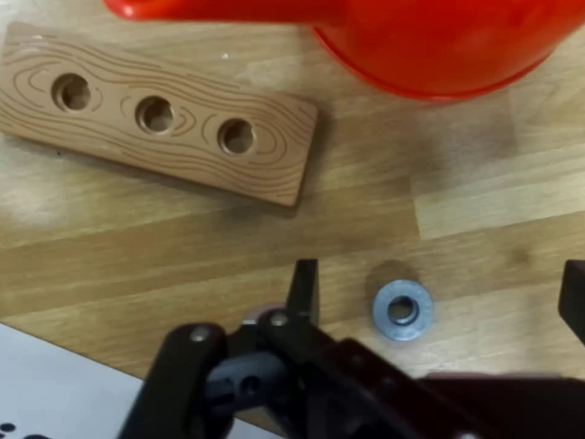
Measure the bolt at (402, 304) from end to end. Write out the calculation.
Physical span ≈ 2.4 cm
Edges: (402, 279), (402, 341)
Span in the image = 341 - 279 = 62 px
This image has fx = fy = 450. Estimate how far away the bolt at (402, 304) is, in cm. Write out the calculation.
Depth = focal length × physical span / span in the image = 450 × 2.4 / 62 = 17.4 cm
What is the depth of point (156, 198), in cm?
17.0
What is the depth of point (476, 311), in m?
0.180
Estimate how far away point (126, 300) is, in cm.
17.2
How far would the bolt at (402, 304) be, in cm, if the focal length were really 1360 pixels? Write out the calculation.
Depth = focal length × physical span / span in the image = 1360 × 2.4 / 62 = 52.6 cm
